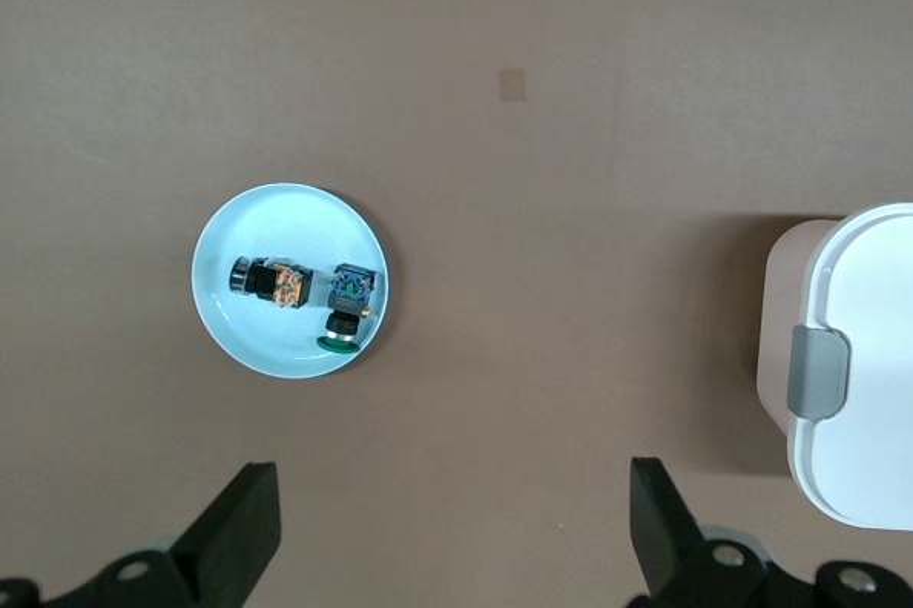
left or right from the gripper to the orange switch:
left
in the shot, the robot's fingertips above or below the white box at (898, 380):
below
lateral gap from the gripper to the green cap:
124 millimeters to the left
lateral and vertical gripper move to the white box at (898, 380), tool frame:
292 millimeters to the right / 53 millimeters down
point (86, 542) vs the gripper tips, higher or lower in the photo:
lower
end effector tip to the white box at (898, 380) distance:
386 millimeters
